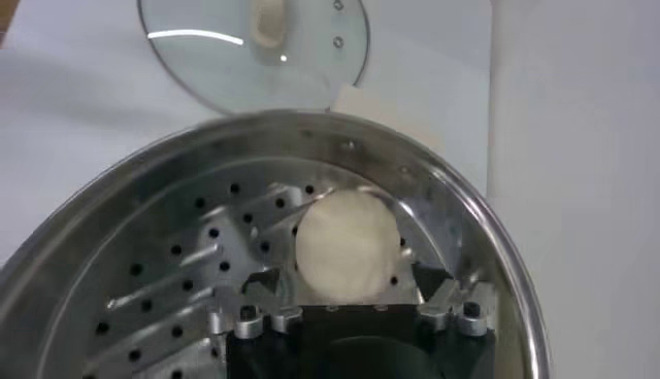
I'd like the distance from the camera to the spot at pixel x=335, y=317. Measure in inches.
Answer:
6.1 inches.
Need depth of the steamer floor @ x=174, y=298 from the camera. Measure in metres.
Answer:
0.213 metres, roughly.
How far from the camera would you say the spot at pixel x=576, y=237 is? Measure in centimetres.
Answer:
It's about 42.5 centimetres away.
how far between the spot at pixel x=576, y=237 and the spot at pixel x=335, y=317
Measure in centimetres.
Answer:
It comes to 41.0 centimetres.
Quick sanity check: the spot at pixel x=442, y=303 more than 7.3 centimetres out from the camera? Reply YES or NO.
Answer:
YES
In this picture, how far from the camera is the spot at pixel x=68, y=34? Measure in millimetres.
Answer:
354 millimetres, roughly.
